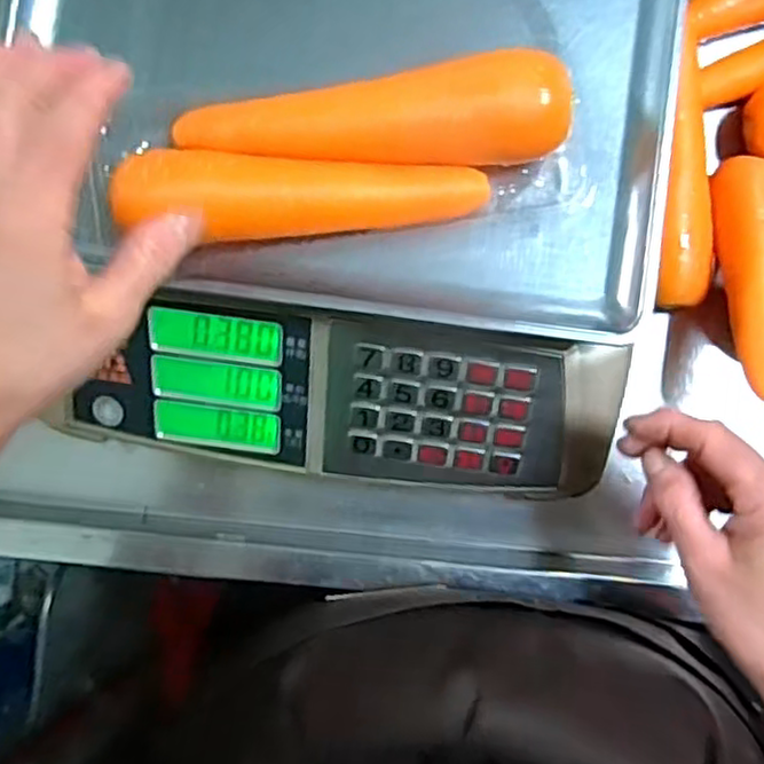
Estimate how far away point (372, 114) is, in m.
0.36
